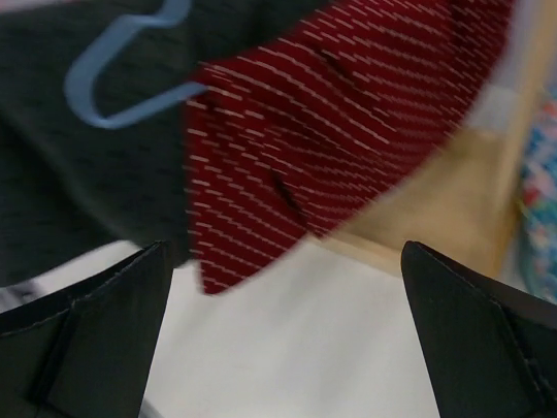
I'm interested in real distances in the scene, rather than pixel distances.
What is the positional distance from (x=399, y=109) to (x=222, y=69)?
153 millimetres

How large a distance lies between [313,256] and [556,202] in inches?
12.40

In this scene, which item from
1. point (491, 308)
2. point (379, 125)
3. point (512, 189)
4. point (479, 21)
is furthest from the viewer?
point (512, 189)

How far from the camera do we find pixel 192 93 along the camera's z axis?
0.268m

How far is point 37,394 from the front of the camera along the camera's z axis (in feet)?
0.238

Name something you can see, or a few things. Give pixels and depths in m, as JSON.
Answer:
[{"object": "red skirt", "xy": [349, 101], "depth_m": 0.301}]

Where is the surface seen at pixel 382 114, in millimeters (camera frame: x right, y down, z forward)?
(83, -76, 318)

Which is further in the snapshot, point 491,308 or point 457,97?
point 457,97

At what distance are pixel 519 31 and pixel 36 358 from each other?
2.222 ft

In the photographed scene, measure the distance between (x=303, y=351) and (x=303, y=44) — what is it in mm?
390

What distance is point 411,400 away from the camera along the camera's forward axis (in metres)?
0.462

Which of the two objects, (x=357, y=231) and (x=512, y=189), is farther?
(x=357, y=231)

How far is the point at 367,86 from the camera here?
30.2 cm

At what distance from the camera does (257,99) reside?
27.6 centimetres

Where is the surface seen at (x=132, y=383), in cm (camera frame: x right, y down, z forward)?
(-4.1, 4.9, 11.4)

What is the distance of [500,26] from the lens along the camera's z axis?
0.382m

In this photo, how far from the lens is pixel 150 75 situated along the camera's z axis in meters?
0.279

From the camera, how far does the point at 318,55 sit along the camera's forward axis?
283mm
